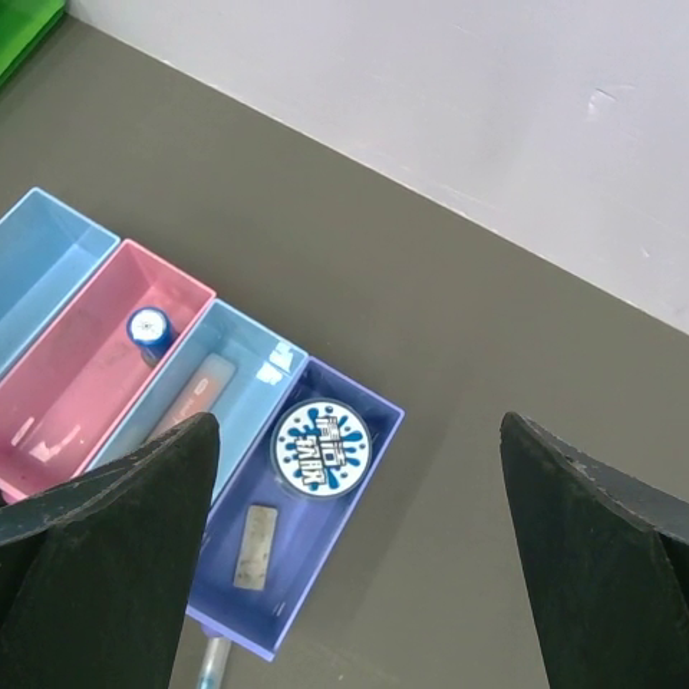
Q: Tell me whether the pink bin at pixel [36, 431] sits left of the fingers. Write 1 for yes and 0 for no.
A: 1
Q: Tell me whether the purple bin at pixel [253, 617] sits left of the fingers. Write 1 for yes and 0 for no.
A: 1
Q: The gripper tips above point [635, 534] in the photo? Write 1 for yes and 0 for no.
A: 1.
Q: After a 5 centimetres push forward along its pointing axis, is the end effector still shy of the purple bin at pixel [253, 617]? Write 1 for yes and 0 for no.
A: 0
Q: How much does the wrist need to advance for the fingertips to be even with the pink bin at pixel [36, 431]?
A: Around 0.127 metres to go.
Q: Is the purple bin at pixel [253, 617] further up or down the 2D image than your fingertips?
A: The purple bin at pixel [253, 617] is further down in the 2D image.
